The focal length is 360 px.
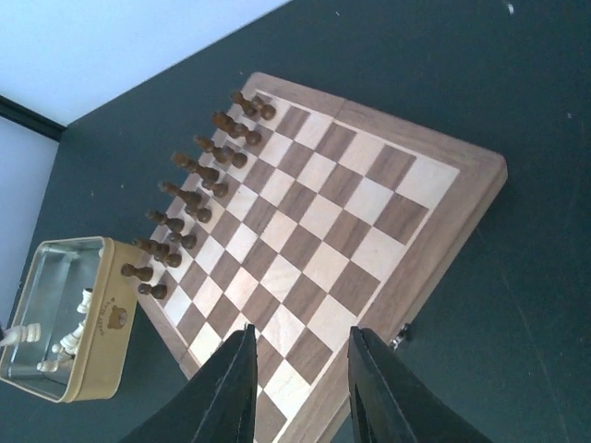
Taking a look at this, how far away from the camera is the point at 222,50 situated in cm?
51.0

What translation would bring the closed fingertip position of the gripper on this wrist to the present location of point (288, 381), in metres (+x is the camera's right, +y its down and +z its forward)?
(-0.005, 0.087, 0.176)

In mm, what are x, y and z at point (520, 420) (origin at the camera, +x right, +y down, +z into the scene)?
(134, 116, 210)

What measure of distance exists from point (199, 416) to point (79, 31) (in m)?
0.677

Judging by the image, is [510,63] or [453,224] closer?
[453,224]

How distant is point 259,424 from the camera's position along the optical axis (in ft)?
0.897

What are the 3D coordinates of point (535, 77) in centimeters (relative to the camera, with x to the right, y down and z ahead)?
(17.9, -10.7, 26.3)

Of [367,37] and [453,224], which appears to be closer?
[453,224]

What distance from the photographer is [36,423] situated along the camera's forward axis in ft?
1.584

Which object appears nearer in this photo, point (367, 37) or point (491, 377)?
point (491, 377)

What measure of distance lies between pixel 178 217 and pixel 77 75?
17.44 inches

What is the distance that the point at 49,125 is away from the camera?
779mm

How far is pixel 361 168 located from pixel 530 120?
0.124 m

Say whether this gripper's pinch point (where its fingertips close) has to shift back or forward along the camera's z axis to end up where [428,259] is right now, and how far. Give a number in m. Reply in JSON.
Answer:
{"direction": "forward", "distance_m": 0.147}

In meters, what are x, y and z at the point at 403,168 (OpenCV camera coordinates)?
(0.084, -0.041, 0.272)

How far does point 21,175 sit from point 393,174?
2.585ft

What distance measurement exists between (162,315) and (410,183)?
0.892 ft

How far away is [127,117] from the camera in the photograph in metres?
0.606

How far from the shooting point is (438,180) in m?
0.255

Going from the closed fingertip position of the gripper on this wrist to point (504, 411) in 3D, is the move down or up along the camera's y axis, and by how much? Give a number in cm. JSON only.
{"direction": "down", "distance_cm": 8.0}

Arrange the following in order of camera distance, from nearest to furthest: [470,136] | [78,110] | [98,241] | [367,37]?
[470,136], [367,37], [98,241], [78,110]

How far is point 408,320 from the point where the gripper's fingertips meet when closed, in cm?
18.0

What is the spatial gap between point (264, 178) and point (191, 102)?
23.7cm

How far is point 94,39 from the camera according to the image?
0.568m

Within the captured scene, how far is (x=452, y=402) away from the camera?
23.1cm

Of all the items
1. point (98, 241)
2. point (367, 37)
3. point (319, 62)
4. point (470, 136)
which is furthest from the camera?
point (98, 241)

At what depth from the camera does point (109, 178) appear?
575 mm
